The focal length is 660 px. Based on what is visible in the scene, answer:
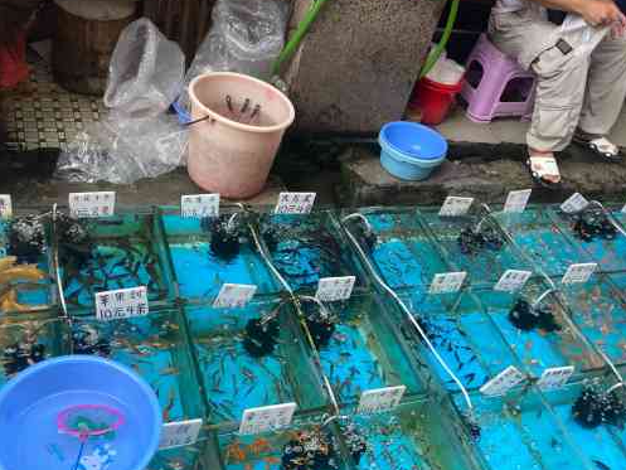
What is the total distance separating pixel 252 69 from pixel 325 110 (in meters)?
0.50

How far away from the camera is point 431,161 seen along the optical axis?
382 centimetres

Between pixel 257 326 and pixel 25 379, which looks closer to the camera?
pixel 25 379

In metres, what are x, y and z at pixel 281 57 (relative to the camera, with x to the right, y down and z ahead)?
(-0.18, -1.02, 3.83)

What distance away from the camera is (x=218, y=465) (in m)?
2.15

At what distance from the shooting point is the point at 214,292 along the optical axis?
2.85 metres

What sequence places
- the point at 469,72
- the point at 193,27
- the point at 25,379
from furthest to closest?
the point at 469,72 > the point at 193,27 > the point at 25,379

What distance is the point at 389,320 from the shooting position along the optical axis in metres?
2.74

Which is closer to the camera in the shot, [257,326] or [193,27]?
[257,326]

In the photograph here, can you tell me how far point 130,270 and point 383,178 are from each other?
65.7 inches

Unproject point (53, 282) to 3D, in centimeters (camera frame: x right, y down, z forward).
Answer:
(-100, 19, 257)

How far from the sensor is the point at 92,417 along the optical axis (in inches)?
83.1

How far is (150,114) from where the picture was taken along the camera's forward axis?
12.5 feet

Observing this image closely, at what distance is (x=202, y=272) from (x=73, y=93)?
175 centimetres

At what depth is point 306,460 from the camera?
89.5 inches

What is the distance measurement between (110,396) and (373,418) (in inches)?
38.4

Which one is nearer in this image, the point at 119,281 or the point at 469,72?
the point at 119,281

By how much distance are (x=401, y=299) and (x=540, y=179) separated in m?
1.85

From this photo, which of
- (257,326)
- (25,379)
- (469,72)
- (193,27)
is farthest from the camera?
(469,72)

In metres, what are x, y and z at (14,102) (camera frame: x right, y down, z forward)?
(-1.69, -0.75, 3.83)

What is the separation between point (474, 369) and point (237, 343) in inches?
41.0

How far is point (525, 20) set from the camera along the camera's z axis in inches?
162

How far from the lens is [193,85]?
11.1 feet
